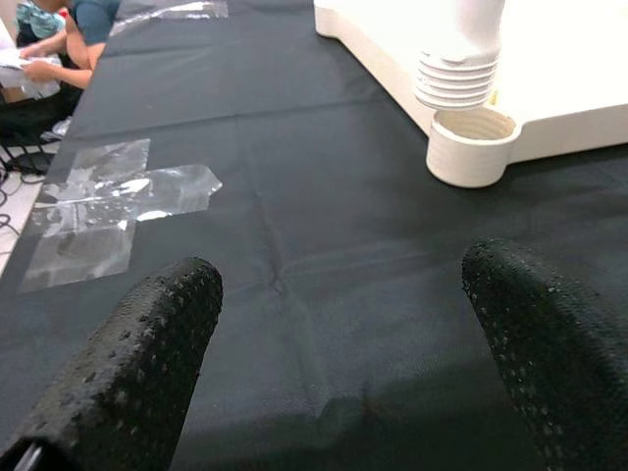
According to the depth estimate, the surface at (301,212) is 233 mm from the camera.
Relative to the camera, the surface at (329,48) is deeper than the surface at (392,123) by 122 mm.
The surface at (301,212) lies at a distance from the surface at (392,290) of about 74 mm.
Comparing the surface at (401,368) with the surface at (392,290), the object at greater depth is the surface at (392,290).
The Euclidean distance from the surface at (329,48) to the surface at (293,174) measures 233 mm.
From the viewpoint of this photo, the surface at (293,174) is 262 mm away.
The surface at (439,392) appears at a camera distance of 155 mm.
